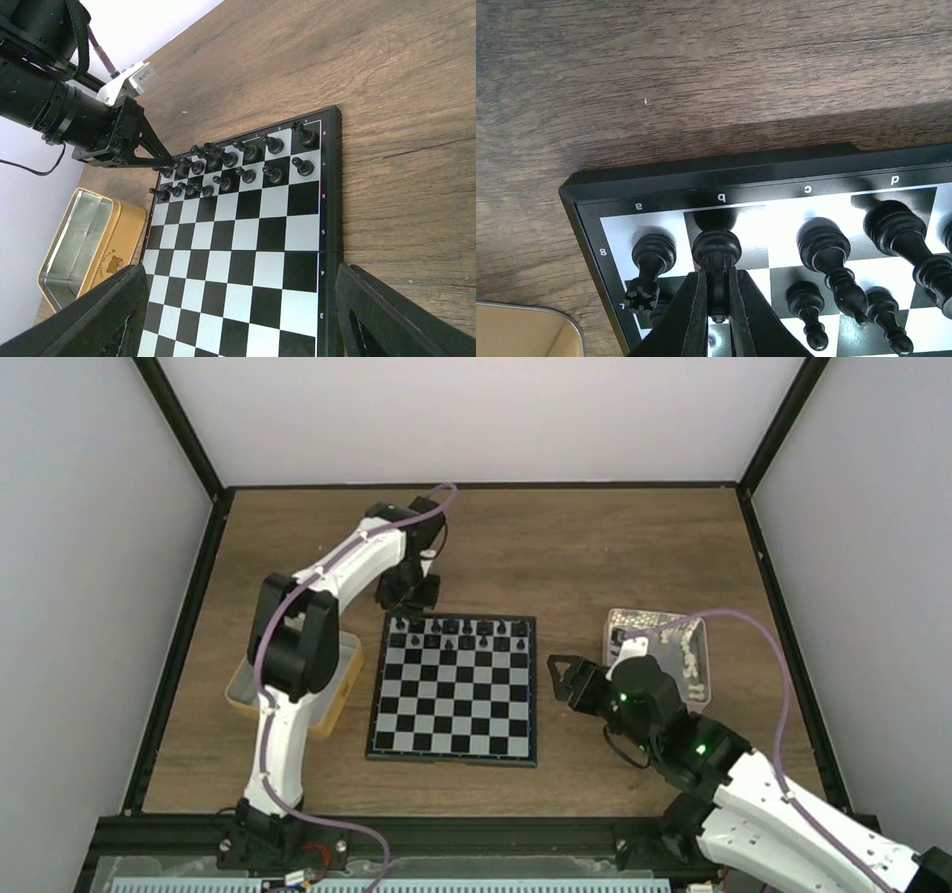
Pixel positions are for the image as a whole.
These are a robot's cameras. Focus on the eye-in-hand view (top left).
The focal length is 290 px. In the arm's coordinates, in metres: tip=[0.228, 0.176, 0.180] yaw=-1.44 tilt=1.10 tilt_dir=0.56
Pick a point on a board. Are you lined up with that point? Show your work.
Board: at (245, 246)
Spot straight below the gripper: (390, 313)
Gap right in the picture ≈ -0.116 m
Gap up in the picture ≈ 0.066 m
Picture right, in the arm's axes = (cos(yaw), sin(yaw)) = (cos(-1.44), sin(-1.44)) = (0.130, -0.991)
Picture up, in the arm's axes = (-sin(yaw), cos(yaw)) = (0.991, 0.130)
Move = gap right * picture right + gap up * picture up = -0.116 * (0.130, -0.991) + 0.066 * (0.991, 0.130) = (0.050, 0.124) m
Goal = tip + move = (0.228, 0.176) + (0.050, 0.124) = (0.278, 0.300) m
Length of the move = sqrt(0.050^2 + 0.124^2) = 0.134 m
Lined up (within 0.02 m)? 0.134 >= 0.02, so no
